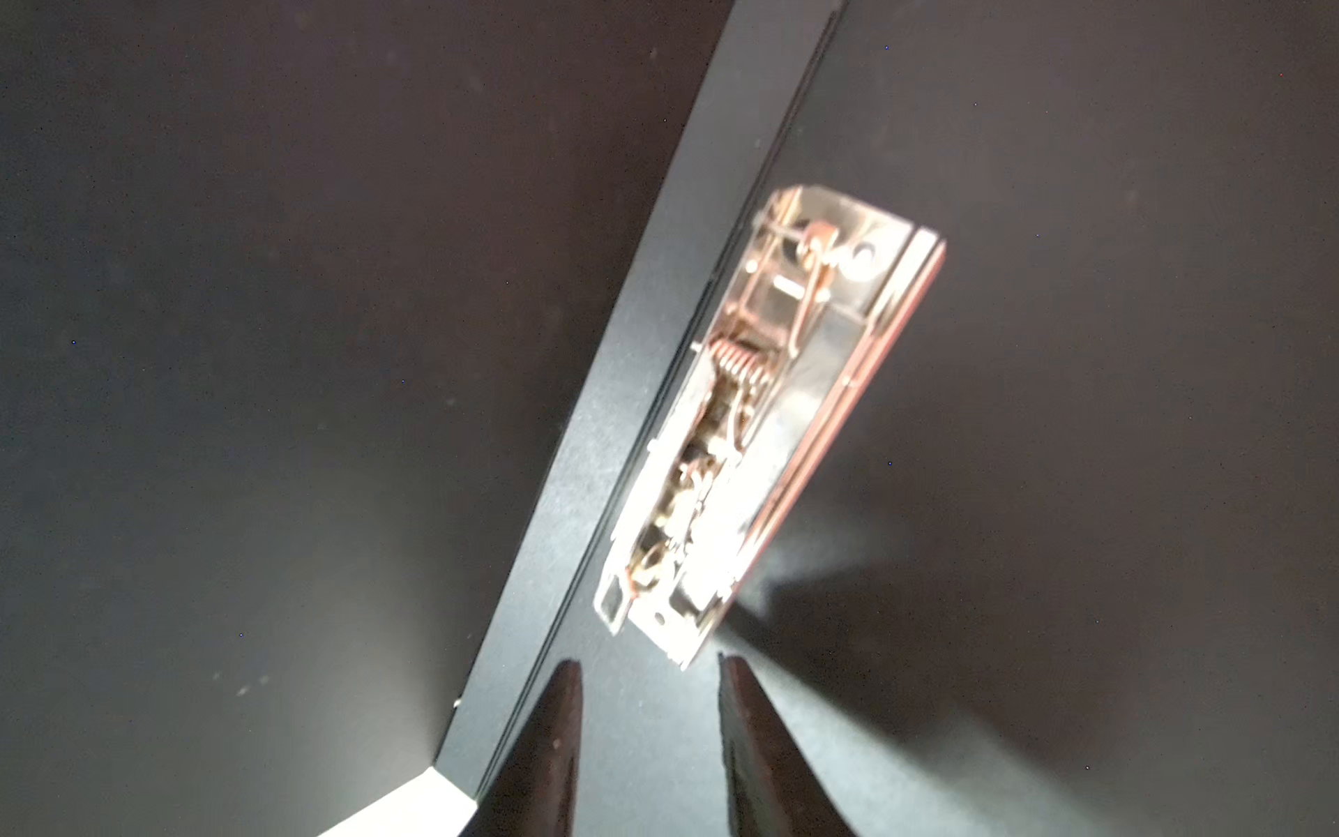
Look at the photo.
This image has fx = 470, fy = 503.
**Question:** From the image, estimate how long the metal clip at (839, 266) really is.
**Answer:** 4.0 in, roughly.

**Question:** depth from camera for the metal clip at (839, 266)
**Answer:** Close to 3.4 in.

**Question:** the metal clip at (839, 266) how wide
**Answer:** The metal clip at (839, 266): about 1.2 in.

